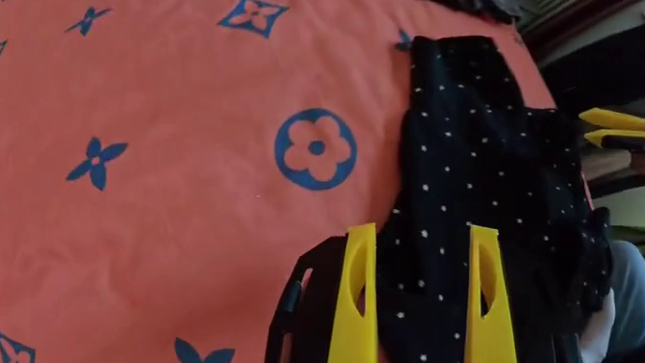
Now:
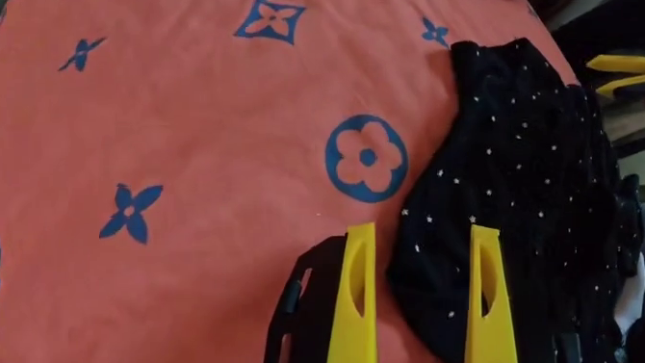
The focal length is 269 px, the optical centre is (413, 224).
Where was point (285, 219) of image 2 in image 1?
[226, 191]
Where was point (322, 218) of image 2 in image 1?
[261, 196]
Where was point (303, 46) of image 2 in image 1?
[277, 41]
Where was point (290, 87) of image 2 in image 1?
[256, 75]
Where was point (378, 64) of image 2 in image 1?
[345, 66]
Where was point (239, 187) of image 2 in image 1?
[191, 156]
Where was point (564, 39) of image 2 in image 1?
[551, 75]
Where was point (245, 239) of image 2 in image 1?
[187, 203]
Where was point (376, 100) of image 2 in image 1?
[335, 98]
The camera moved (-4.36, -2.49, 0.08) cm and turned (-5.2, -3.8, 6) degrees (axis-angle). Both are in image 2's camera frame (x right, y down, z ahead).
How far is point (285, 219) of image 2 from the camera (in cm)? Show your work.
In image 1: (226, 191)
Lens distortion: too large to triangulate
Estimated depth ≈ 19.6 cm
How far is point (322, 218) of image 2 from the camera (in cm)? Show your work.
In image 1: (261, 196)
Lens distortion: too large to triangulate
Estimated depth ≈ 21.1 cm
